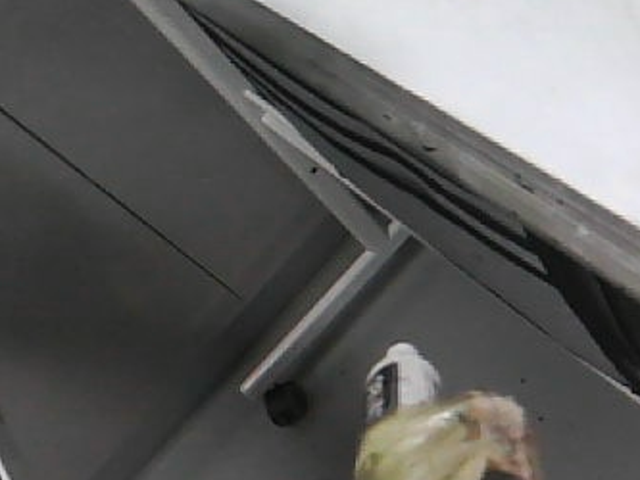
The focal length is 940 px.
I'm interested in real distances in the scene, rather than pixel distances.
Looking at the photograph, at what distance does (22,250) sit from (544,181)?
0.956m

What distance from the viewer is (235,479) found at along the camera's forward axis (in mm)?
1365

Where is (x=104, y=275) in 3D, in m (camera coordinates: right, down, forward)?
(-0.271, 0.046, 1.225)

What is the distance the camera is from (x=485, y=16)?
0.296 m

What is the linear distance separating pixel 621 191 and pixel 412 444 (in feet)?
0.566

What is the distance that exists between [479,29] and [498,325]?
3.291 feet

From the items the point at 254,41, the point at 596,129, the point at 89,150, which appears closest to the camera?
the point at 596,129

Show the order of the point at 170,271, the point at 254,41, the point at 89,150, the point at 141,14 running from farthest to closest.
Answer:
the point at 170,271 > the point at 89,150 > the point at 141,14 > the point at 254,41

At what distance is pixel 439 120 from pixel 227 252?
3.213 ft

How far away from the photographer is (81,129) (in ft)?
3.593

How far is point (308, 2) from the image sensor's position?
38.0 cm

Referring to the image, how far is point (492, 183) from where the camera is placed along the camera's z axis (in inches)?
12.26

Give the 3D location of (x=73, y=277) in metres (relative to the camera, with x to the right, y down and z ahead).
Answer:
(-0.304, 0.048, 1.206)

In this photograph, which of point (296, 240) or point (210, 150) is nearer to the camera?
point (210, 150)

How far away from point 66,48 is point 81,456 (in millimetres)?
628

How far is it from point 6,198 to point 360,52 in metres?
0.826

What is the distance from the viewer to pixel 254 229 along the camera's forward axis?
4.239 feet

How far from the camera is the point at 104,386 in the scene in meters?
1.330

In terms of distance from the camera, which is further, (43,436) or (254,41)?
(43,436)

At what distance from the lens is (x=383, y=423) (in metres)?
0.125

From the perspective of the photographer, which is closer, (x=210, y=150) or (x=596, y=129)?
(x=596, y=129)

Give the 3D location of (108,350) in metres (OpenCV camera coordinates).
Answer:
(-0.284, 0.150, 1.298)

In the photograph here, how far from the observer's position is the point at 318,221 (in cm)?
133.4
